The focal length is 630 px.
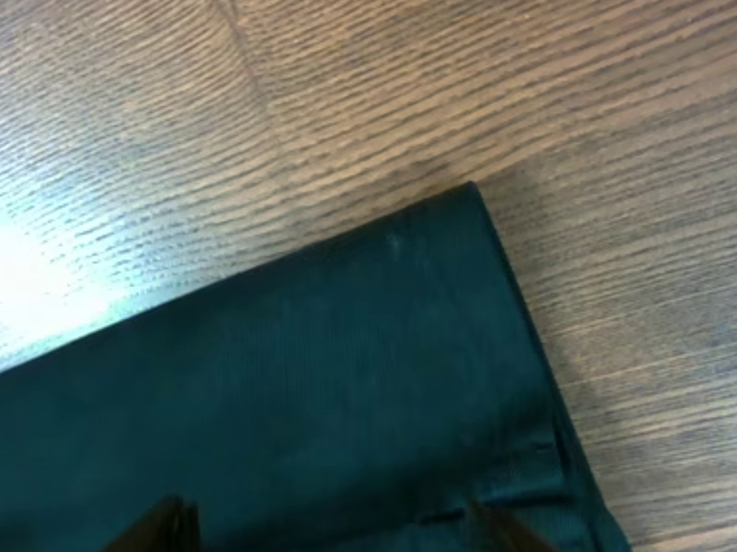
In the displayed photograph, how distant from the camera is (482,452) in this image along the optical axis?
0.187 meters

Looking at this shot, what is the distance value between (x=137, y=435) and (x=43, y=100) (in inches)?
4.53

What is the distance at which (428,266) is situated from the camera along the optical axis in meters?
0.181

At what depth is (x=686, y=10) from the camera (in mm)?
165

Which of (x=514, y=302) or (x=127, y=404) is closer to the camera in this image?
(x=514, y=302)

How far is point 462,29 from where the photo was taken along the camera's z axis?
174mm

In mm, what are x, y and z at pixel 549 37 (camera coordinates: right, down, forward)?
(48, -63, 171)

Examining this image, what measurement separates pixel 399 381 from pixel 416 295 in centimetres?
2.7

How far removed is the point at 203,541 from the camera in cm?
20.9

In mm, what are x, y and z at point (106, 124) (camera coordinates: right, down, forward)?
(-83, -48, 195)

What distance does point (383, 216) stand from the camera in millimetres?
186

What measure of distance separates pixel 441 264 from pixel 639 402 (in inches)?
2.76

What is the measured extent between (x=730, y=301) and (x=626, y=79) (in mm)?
66

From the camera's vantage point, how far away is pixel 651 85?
0.555ft

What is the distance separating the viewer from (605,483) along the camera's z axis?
189mm

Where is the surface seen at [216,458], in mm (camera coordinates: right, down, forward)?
(-51, 61, 204)

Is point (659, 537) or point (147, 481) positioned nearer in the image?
point (659, 537)

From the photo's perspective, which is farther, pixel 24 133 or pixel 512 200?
pixel 24 133

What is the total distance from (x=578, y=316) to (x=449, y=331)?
0.121ft

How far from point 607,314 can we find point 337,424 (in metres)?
0.086

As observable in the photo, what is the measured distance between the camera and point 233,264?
196 millimetres
